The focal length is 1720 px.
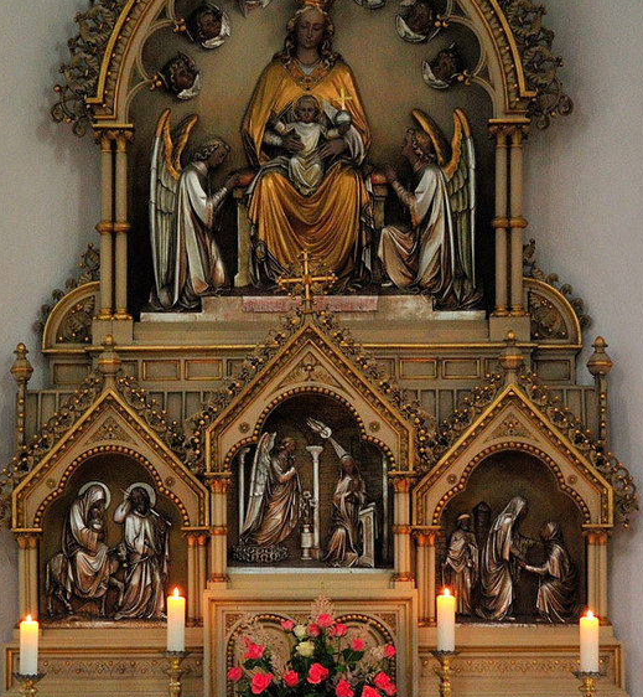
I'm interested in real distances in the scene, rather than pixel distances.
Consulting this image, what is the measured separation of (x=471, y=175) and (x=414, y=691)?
2.58 m

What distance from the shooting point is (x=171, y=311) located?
874cm

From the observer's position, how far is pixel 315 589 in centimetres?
816

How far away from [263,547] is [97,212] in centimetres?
199

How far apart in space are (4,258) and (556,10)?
3.13 m

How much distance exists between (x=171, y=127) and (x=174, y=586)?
7.87 feet

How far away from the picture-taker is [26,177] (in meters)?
8.94

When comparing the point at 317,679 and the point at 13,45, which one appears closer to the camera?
the point at 317,679

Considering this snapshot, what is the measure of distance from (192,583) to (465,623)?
52.2 inches

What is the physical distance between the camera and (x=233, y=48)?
29.7 feet

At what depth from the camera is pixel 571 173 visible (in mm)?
8860

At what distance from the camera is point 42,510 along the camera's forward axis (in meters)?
8.30

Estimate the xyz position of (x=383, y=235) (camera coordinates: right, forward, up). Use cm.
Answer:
(31, 872, 57)

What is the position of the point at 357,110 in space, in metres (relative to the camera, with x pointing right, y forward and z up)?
(0.18, 8.84, 1.22)

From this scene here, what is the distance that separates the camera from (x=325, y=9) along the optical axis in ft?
29.1

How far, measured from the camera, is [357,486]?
8431 mm

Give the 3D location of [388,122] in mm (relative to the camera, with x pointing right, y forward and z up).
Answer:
(350, 9010, 1183)

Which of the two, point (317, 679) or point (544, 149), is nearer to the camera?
point (317, 679)

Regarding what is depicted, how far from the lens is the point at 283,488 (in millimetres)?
8444

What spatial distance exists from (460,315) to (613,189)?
1.00 metres
